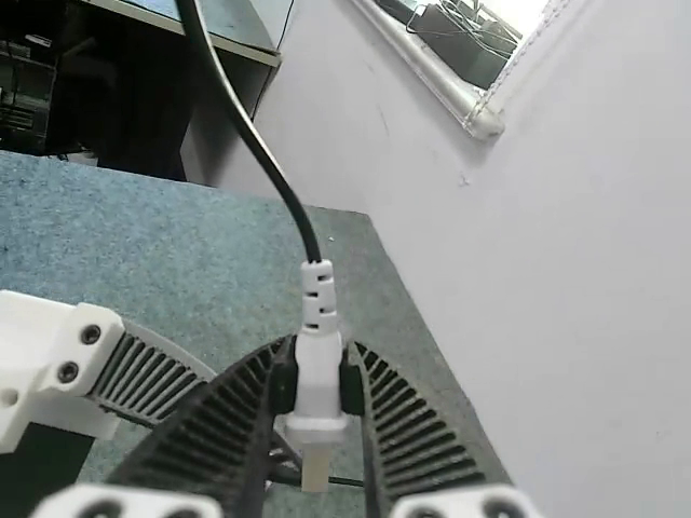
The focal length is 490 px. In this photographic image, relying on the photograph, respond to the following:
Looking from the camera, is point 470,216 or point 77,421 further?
point 470,216

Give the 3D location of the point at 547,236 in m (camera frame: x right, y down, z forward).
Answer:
(0.228, -0.027, 0.581)

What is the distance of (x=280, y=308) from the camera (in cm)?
60.3

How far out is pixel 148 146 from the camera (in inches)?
57.78

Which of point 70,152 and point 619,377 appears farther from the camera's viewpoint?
point 70,152

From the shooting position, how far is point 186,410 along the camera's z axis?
90 mm

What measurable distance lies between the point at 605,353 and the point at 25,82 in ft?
5.288

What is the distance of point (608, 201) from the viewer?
525 millimetres

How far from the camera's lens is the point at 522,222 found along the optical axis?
613mm

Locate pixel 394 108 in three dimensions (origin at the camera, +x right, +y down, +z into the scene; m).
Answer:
(0.066, -0.263, 0.848)

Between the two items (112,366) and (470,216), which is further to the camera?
(470,216)

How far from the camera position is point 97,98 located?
55.84 inches

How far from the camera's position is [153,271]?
55.0cm

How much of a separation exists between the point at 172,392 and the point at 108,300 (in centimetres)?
41.5

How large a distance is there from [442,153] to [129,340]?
661 mm

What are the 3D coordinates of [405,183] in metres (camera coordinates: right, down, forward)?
(0.081, -0.125, 0.806)

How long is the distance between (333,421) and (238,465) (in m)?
0.039

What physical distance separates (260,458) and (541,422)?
55.1 cm

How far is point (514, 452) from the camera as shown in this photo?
59.4 centimetres

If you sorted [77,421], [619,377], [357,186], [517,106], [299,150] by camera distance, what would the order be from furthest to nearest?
[299,150] > [357,186] > [517,106] > [619,377] > [77,421]

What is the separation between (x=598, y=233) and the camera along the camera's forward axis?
53.1 centimetres

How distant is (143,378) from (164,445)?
5.6cm

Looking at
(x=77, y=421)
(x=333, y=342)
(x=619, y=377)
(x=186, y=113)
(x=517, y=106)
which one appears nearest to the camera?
(x=333, y=342)
